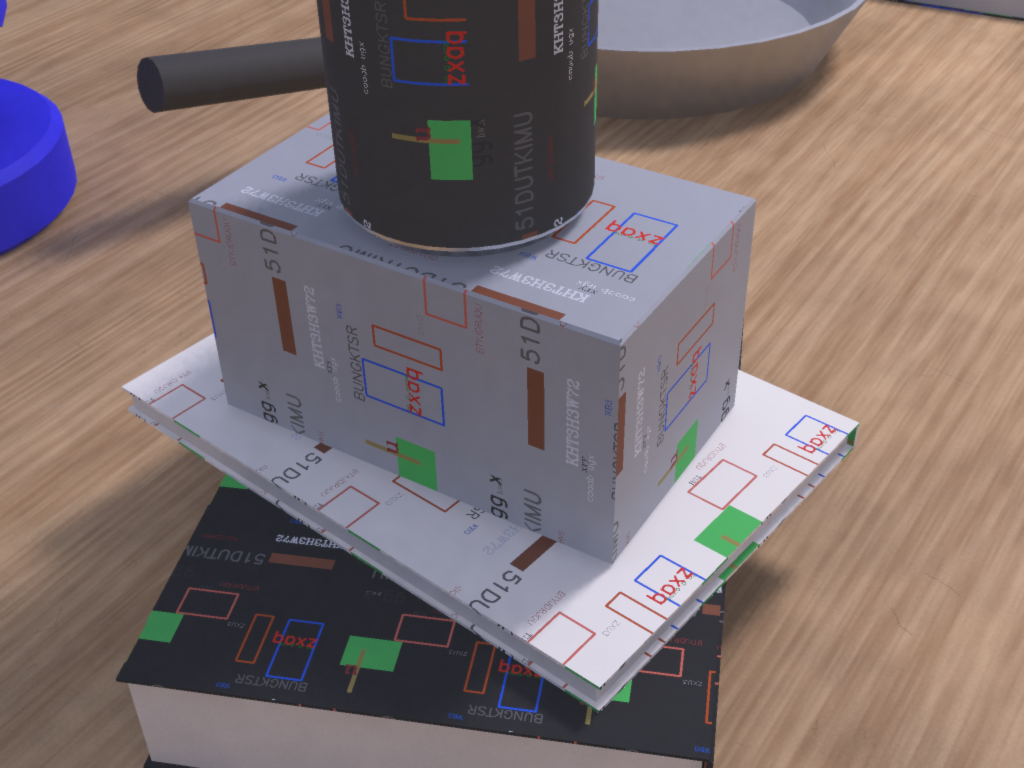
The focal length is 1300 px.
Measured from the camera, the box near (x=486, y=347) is 31.0 cm away.
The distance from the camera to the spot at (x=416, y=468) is 35.1 cm.
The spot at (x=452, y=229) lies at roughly 30.6 cm from the camera.
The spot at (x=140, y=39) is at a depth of 71.9 cm.
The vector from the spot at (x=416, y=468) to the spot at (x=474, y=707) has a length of 7.2 cm.
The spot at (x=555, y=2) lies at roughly 28.2 cm from the camera.
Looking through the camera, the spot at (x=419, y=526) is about 34.2 cm away.
